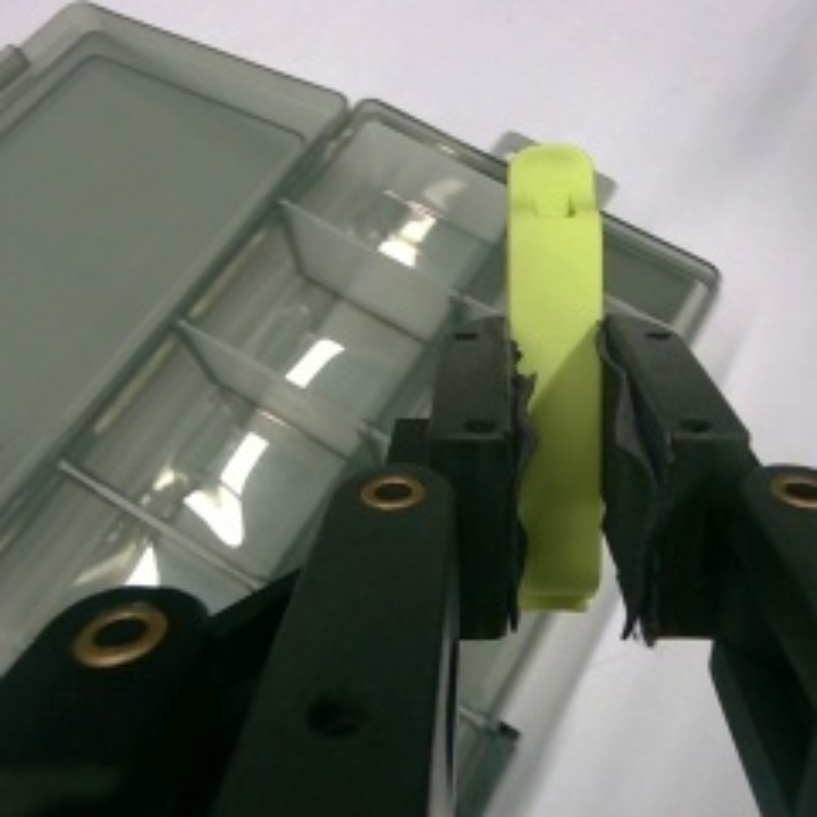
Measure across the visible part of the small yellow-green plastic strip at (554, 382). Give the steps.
Physical span ≈ 6.3 cm
Endpoints: (554, 148), (554, 607)
Span in pixels = 607 - 148 = 459 px
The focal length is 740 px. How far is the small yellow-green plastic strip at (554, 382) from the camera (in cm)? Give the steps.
Distance from the camera = focal length * physical span / span in pixels = 740 * 6.3 / 459 = 10.2 cm
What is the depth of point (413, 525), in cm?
6.4
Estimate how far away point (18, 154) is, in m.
0.269
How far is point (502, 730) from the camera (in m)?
0.184
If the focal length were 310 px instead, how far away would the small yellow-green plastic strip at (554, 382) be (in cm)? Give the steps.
Distance from the camera = focal length * physical span / span in pixels = 310 * 6.3 / 459 = 4.3 cm
